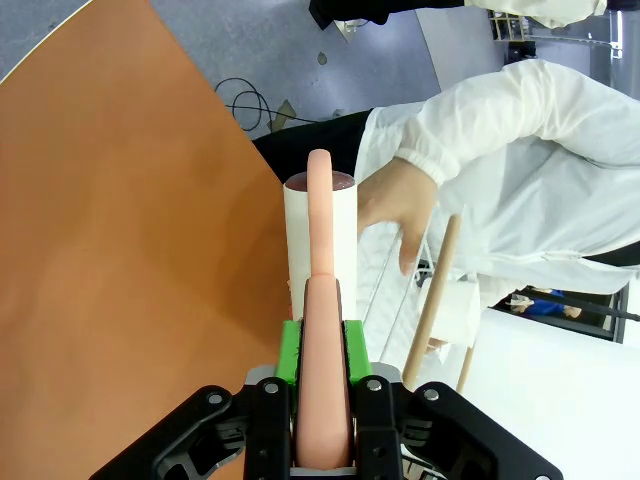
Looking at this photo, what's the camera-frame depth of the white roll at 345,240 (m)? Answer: It's roughly 0.182 m from the lens.
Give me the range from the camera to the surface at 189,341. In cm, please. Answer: Its depth is about 46.6 cm.
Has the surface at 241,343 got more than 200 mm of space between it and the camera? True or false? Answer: True
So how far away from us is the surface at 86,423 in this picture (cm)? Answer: I'd say 34.3 cm.
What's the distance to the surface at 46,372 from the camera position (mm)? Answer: Around 301 mm.
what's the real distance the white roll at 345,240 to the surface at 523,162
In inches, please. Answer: Around 20.7 in, point to point.
